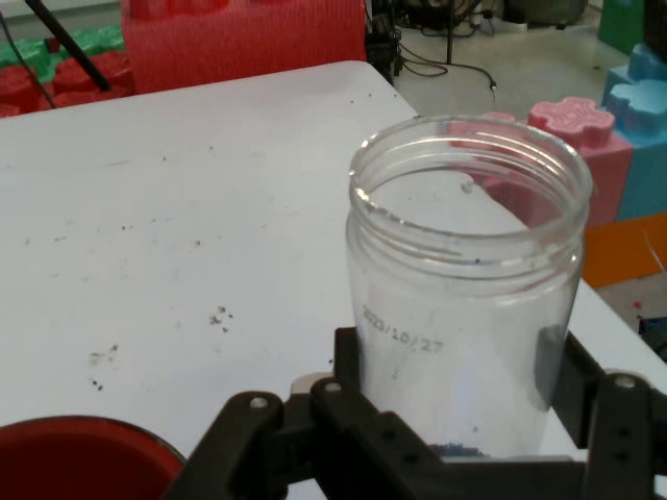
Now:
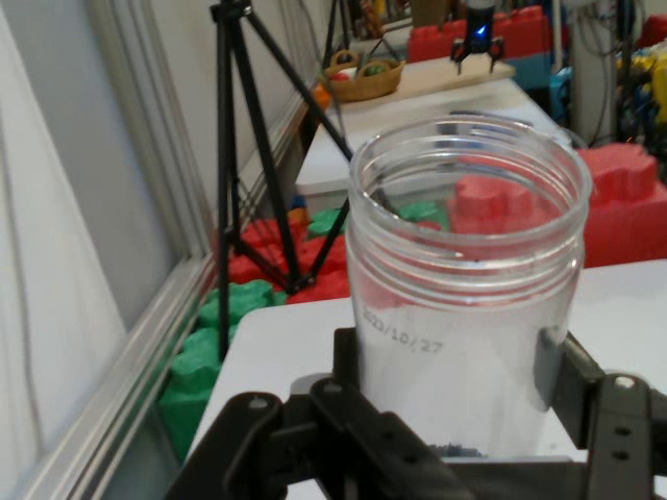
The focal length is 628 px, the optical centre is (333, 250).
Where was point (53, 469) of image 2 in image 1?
out of view
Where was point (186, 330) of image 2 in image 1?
out of view
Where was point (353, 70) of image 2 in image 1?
out of view
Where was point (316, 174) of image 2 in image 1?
out of view
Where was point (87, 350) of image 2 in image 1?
out of view
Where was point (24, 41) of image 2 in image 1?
out of view
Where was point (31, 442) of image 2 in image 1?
out of view
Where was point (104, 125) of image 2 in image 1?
out of view
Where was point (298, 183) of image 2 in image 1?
out of view
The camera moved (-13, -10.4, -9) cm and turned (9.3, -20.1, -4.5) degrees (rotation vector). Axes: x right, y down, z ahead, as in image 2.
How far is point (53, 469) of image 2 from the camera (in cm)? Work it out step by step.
In image 1: out of view, so can't triangulate
Estimated depth ≈ 68.4 cm
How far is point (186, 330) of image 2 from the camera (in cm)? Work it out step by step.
In image 1: out of view, so can't triangulate
Estimated depth ≈ 100.4 cm
